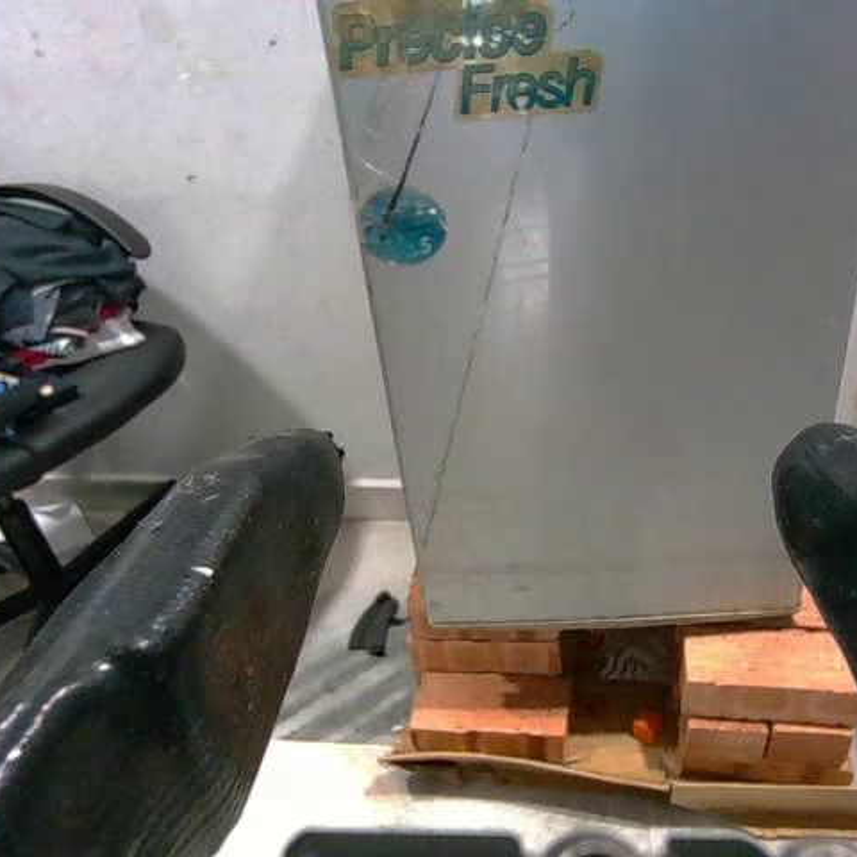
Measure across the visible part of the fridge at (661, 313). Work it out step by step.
Physical size ~ 44.1 cm
Edges: (374, 313), (850, 313)
Apparent size = 850 - 374 = 476 px
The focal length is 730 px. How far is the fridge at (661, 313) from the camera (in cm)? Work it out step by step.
Distance = focal length * physical size / apparent size = 730 * 44.1 / 476 = 67.6 cm
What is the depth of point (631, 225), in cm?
62.0
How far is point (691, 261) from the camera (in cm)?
63.8
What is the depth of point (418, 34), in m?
0.548
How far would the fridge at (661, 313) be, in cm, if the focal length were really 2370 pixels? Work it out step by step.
Distance = focal length * physical size / apparent size = 2370 * 44.1 / 476 = 219.6 cm
